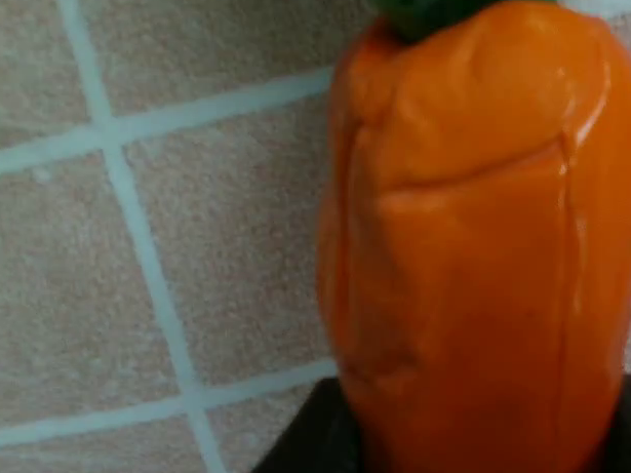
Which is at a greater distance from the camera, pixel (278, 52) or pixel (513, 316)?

pixel (278, 52)

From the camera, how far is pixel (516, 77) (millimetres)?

85

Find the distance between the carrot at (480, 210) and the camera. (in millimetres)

87

